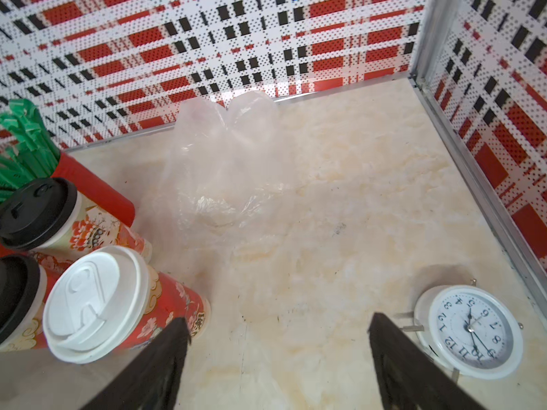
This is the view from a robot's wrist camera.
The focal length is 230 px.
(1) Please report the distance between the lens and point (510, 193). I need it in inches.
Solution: Close to 14.1 in.
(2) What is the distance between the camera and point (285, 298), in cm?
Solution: 33.3 cm from the camera.
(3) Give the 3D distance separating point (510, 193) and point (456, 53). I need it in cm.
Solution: It's about 25.5 cm.
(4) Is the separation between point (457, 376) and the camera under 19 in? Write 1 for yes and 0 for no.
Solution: 1
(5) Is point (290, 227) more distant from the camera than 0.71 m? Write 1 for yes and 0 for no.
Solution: 0
